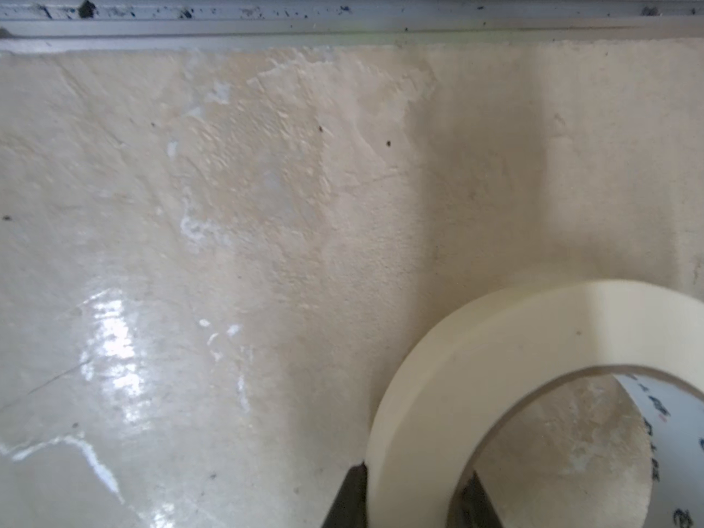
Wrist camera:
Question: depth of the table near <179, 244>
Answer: 11.7 centimeters

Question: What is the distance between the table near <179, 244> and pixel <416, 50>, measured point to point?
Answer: 9.5 centimeters

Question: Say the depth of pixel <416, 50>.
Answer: 12.4 centimeters

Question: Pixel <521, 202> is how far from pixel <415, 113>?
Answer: 4.9 centimeters

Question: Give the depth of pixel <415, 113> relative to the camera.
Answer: 12.5 centimeters

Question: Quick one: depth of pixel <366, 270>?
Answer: 12.3 centimeters

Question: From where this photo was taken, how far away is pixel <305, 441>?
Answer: 12.1 centimeters

